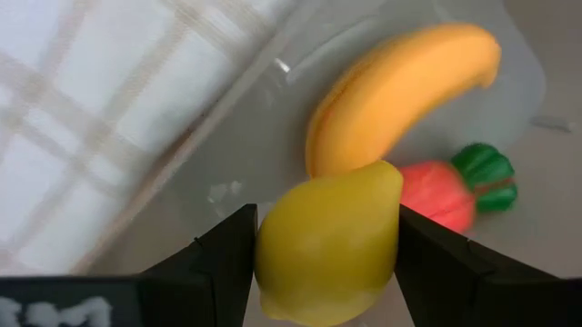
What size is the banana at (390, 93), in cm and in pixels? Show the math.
Physical span ≈ 8.2 cm
Opposite edges: (305, 151), (485, 31)
Apparent span = √((485 − 305)² + (151 − 31)²) = 216 px
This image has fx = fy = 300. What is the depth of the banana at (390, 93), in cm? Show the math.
Distance = focal length × physical span ÷ apparent span = 300 × 8.2 ÷ 216 = 11.4 cm
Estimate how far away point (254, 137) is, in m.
0.13
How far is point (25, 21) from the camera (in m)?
0.09
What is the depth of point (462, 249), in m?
0.07
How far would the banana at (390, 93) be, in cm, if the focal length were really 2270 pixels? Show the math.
Distance = focal length × physical span ÷ apparent span = 2270 × 8.2 ÷ 216 = 86.2 cm
